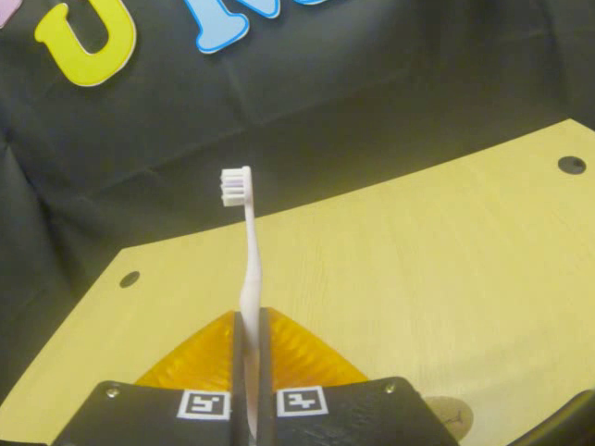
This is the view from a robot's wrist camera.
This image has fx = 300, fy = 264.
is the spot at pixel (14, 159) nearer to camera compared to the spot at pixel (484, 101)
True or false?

false

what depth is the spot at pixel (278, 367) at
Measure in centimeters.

9.7 cm

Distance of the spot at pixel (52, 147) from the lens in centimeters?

56.9 cm

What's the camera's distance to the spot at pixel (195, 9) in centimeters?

35.8 cm

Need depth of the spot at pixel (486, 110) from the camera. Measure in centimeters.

40.4 cm

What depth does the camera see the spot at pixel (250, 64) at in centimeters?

42.2 cm

